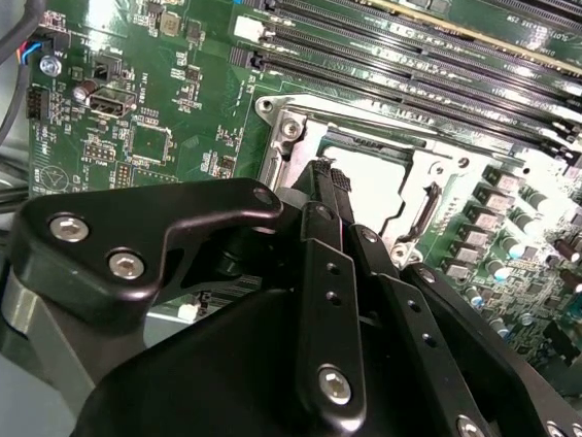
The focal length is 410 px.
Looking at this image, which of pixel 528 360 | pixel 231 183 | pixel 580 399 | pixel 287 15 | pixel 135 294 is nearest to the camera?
pixel 135 294

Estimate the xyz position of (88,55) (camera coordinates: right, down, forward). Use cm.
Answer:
(-8.1, -6.5, 15.9)

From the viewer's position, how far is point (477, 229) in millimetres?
201

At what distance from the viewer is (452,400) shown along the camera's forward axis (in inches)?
2.87

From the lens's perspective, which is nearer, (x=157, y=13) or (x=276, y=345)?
(x=276, y=345)

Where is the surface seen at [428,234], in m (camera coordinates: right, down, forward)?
(0.069, 0.008, 0.206)

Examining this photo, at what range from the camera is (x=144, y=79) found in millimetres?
165

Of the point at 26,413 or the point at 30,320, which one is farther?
the point at 26,413

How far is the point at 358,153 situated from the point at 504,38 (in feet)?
0.24

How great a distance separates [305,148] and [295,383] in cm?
12.2

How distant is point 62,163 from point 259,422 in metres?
0.16

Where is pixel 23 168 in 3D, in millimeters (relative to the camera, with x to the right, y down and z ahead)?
(-131, -24, 197)

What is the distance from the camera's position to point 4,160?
196 mm

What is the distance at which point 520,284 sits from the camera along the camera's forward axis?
8.85 inches

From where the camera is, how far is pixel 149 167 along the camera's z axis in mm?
184

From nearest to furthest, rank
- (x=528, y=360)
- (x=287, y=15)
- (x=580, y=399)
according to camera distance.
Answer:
(x=287, y=15)
(x=580, y=399)
(x=528, y=360)

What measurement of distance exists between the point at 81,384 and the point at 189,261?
3.9 centimetres

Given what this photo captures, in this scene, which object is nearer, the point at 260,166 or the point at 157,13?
the point at 157,13

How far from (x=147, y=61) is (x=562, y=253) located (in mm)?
218

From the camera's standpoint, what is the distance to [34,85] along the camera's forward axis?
163mm

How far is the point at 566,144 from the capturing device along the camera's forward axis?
0.572ft

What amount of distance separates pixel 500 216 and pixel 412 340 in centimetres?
14.3

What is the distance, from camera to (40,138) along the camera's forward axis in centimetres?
17.5
